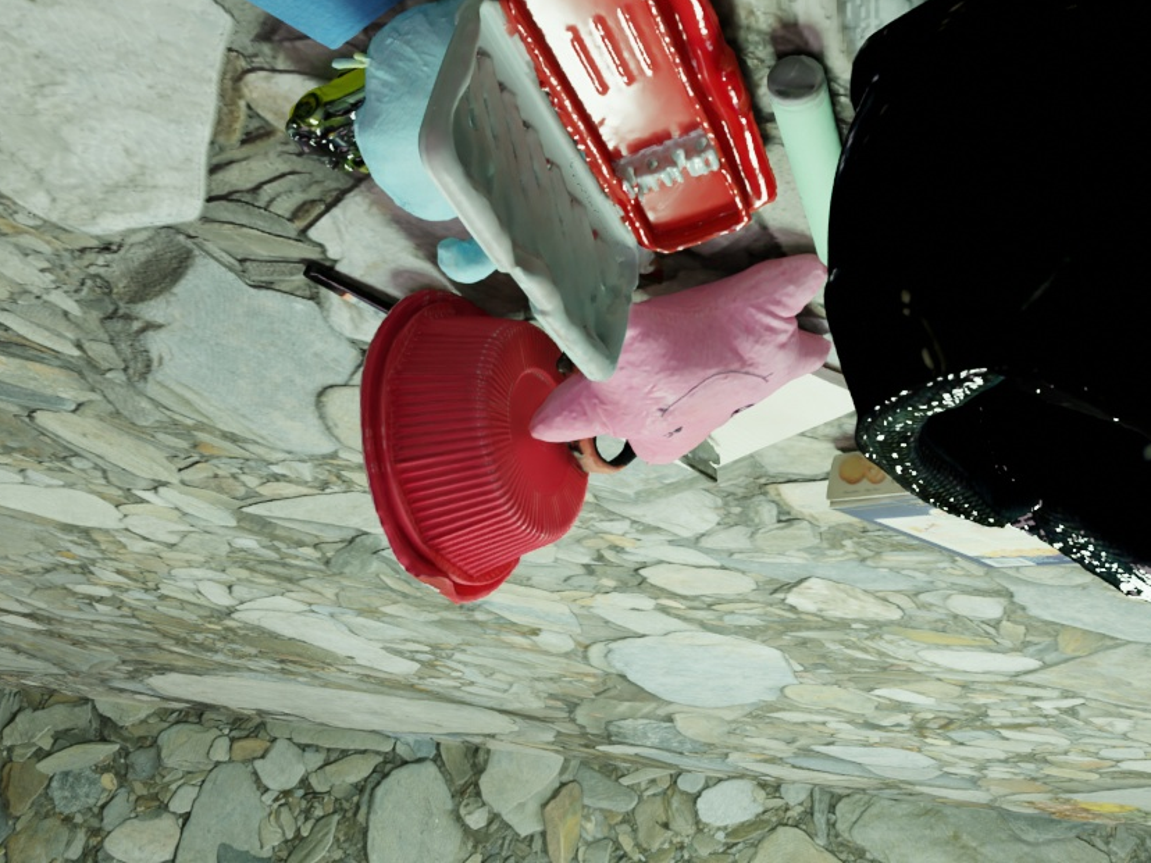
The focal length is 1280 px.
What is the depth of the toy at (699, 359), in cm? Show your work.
Opposite edges: (537, 439), (817, 258)
Actual span ≈ 19.5 cm
Span in the image = √((817 - 537)² + (439 - 258)²) = 333 px
Depth = focal length × actual span / span in the image = 1280 × 19.5 / 333 = 75.0 cm
